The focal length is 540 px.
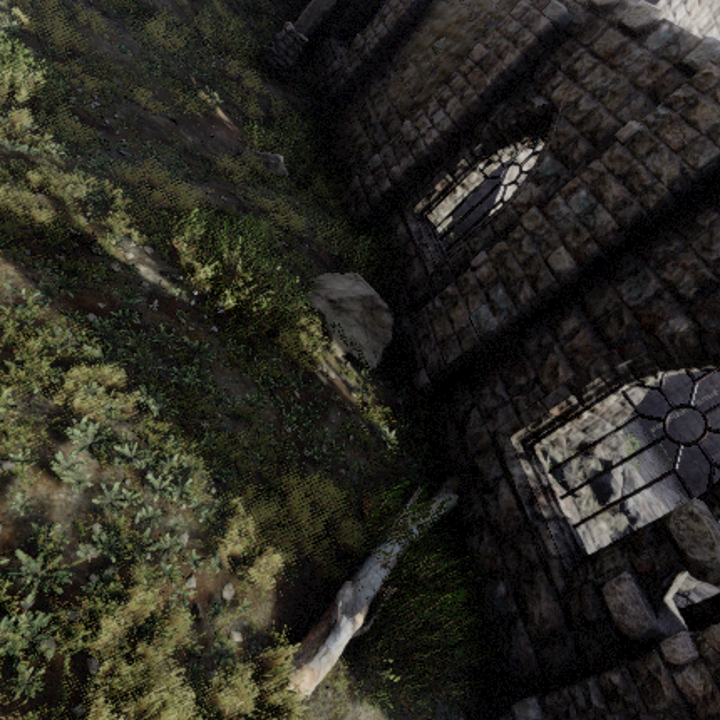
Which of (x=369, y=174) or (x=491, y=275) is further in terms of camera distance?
(x=369, y=174)

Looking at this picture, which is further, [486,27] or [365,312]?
[486,27]

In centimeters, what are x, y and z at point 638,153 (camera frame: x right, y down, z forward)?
(360, -267, 652)

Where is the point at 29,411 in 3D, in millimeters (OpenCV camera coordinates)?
(-2413, 360, 4157)

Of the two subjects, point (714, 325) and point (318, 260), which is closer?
point (714, 325)

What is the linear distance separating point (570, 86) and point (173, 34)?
833 cm

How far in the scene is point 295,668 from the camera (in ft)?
13.8

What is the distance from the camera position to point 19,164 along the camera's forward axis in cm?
607

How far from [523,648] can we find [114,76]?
412 inches

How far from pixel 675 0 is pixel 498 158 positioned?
939 centimetres

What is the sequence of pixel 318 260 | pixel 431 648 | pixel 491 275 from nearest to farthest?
1. pixel 431 648
2. pixel 491 275
3. pixel 318 260

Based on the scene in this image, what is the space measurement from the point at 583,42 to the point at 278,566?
29.8 ft

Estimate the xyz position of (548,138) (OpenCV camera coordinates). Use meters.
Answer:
(3.08, -3.63, 8.34)

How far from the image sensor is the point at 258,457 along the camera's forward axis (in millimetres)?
5297

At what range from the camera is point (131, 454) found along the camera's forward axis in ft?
14.1

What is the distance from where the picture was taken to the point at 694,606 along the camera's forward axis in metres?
6.00

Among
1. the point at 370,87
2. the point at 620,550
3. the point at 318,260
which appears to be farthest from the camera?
the point at 370,87

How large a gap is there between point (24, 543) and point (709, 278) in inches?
264

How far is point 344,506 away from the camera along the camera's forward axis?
19.1ft

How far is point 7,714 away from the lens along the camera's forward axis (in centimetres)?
311

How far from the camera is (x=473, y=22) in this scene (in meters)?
11.1

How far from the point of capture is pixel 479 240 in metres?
8.63

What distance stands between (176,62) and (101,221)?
21.6 ft
